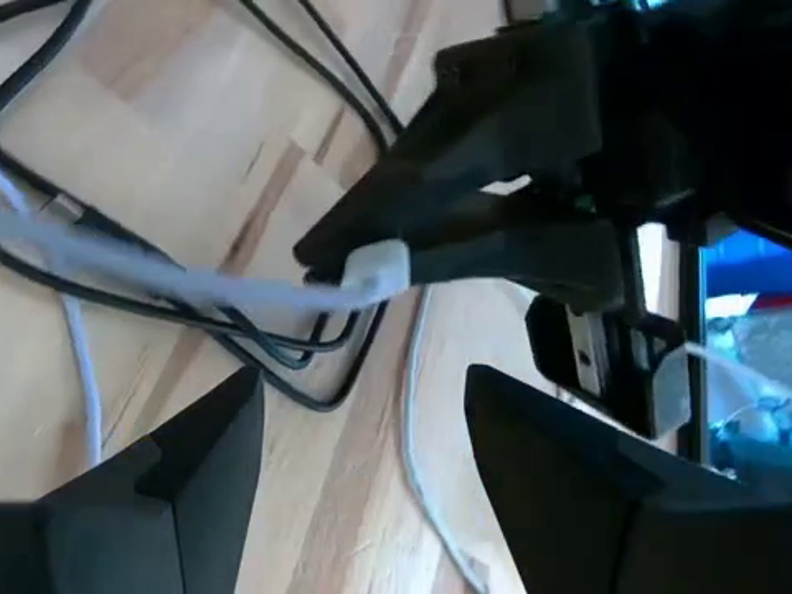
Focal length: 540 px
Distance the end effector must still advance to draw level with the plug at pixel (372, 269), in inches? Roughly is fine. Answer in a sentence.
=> Moving straight along its axis, the tool tip reaches the level of the plug at pixel (372, 269) after 1 in.
